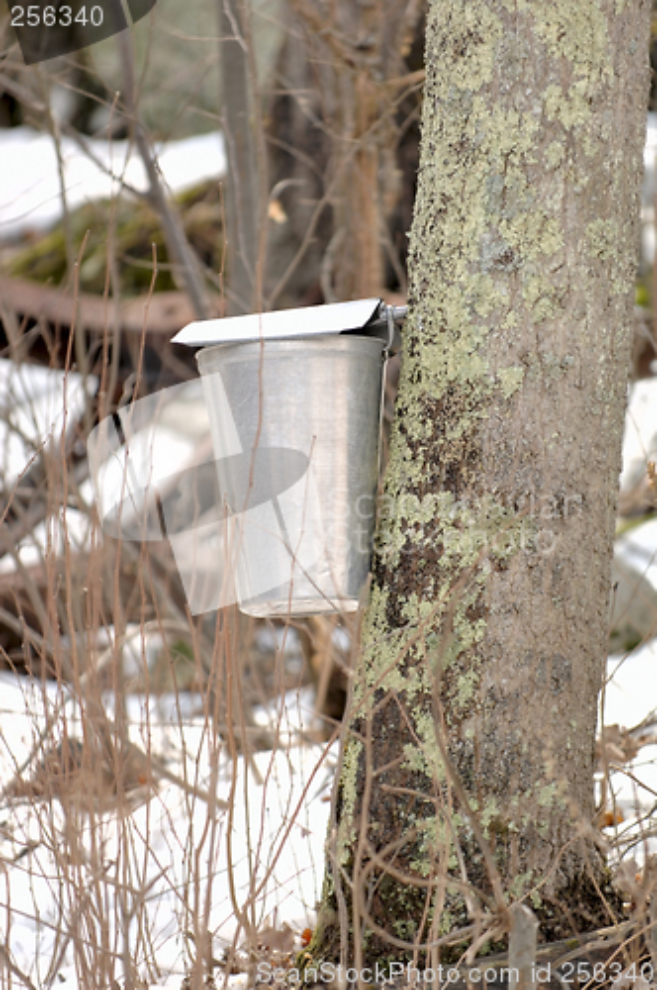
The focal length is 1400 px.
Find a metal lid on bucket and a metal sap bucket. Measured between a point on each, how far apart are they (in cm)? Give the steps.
Metal lid on bucket: pixel (299, 325), depth ≈ 141.7 cm
Metal sap bucket: pixel (297, 466), depth ≈ 143.0 cm
Difference across the image ≈ 14.2 cm
Depth difference = 143.0 - 141.7 = 1.3 cm
Distance = √(difference across the image² + depth difference²) = √(14.2² + 1.3²) = 14.3 cm
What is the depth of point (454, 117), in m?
1.46
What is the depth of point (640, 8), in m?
1.45
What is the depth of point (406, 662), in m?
1.48
